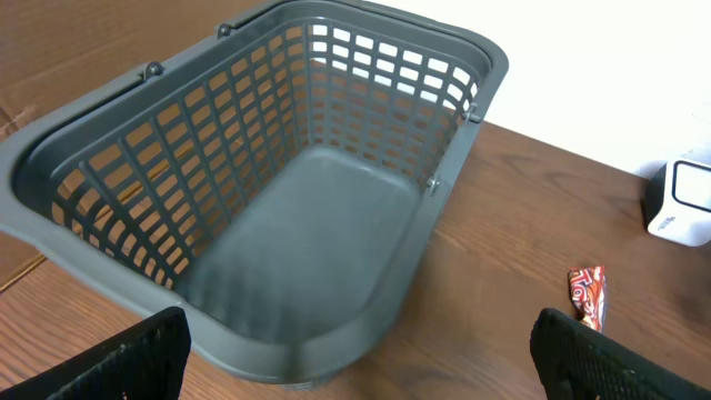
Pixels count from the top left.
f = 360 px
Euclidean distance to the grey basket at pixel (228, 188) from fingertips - 44.7 centimeters
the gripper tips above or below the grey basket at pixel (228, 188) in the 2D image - below
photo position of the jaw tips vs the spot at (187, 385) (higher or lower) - higher
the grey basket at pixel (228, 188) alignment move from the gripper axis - left: 18.1 centimeters, down: 13.4 centimeters
